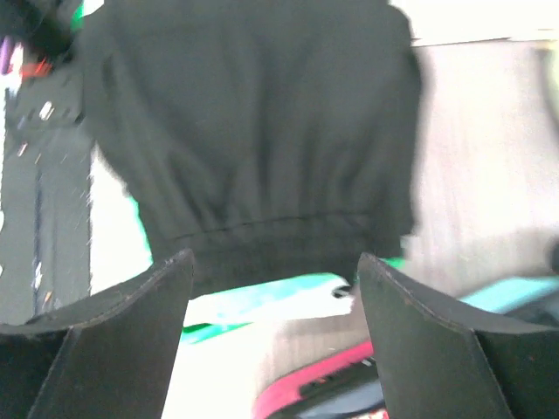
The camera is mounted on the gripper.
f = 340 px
[request] From where the camera stands, is point (507, 223) or point (336, 123) closer?
[reply] point (336, 123)
[request] What's the distance from my viewpoint to point (517, 80)? [metres]
[reply] ~0.43 metres
[request] Which is nearer to us in this shot, point (385, 128) or point (470, 294)?
[reply] point (385, 128)
